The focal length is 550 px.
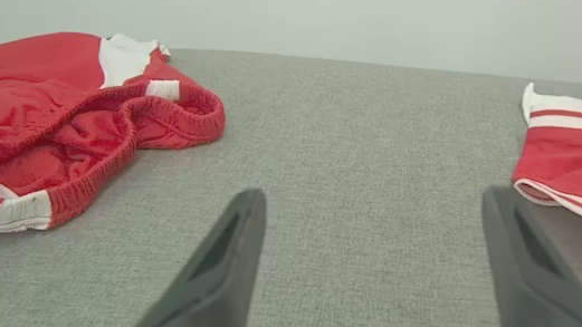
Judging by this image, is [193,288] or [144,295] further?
[144,295]

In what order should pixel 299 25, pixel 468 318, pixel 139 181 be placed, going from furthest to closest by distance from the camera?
1. pixel 299 25
2. pixel 139 181
3. pixel 468 318

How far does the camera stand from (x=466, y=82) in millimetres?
442

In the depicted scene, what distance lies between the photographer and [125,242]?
27.9 centimetres

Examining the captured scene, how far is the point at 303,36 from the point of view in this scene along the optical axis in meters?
0.681

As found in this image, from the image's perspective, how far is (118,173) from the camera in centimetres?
33.2

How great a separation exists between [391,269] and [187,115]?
0.529ft

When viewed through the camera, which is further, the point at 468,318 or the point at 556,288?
the point at 468,318

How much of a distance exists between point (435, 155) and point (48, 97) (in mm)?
237

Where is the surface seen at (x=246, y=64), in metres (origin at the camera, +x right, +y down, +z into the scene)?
(-0.038, -0.088, 0.501)

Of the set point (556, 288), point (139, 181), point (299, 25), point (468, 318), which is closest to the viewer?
point (556, 288)

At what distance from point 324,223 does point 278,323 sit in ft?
0.214

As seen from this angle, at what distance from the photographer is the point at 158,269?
262 mm

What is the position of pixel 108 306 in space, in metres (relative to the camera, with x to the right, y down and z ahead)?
(-0.079, 0.063, 0.247)

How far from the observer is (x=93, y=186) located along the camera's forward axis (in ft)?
0.998

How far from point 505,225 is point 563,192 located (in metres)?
0.198

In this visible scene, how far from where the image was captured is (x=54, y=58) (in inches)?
17.04

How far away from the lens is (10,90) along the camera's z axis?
0.354 meters

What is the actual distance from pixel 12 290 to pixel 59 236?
0.037 m

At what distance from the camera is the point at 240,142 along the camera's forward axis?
0.356 m

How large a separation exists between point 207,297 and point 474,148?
0.284 meters

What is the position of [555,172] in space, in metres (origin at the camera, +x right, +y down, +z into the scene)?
(0.149, 0.005, 0.291)

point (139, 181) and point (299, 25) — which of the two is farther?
point (299, 25)
